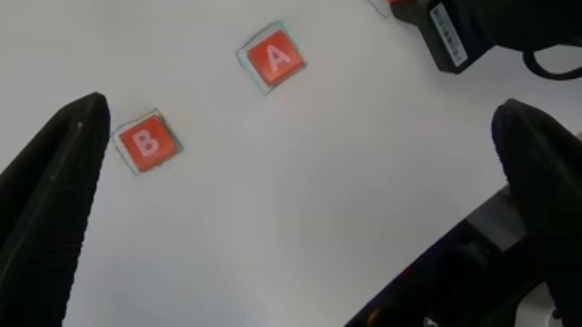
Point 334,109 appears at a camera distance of 38.7 centimetres.
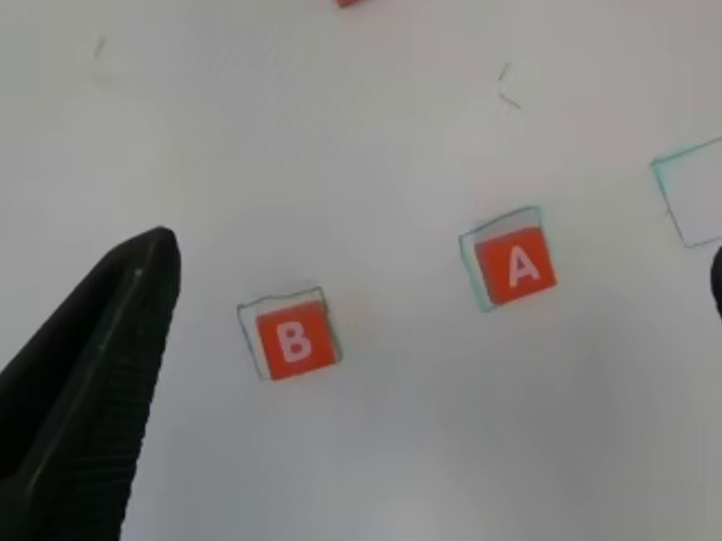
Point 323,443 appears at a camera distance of 34.2 centimetres.
